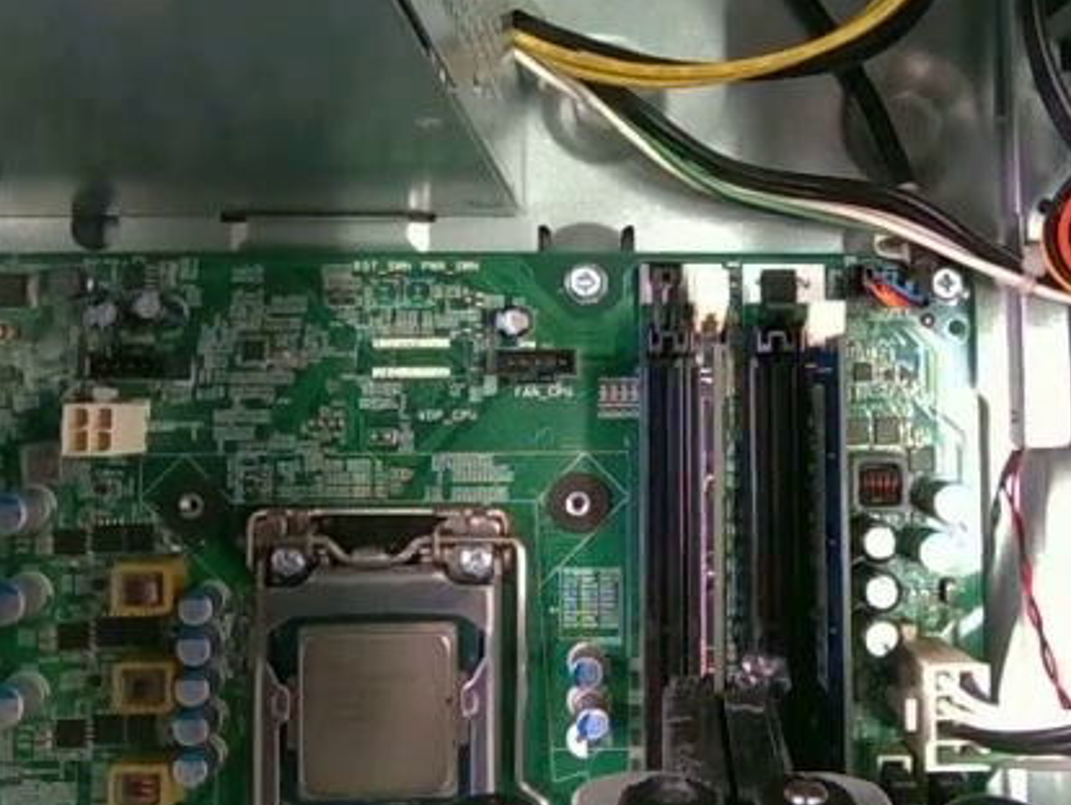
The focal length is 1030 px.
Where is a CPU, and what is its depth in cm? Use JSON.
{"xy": [378, 710], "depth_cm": 19.2}
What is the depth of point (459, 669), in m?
0.195
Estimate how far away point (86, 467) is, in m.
0.199
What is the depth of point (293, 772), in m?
0.191
